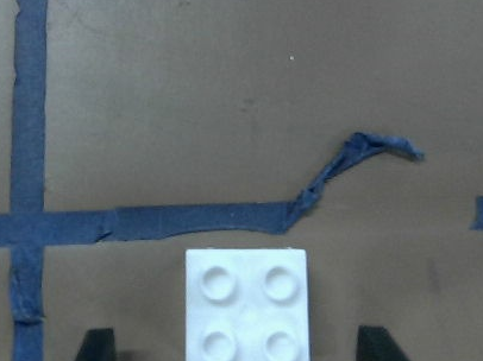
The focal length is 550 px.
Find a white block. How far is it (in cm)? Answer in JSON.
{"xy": [245, 293], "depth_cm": 14.3}
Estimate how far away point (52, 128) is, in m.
0.170
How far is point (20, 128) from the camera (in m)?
0.170
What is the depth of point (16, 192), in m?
0.167
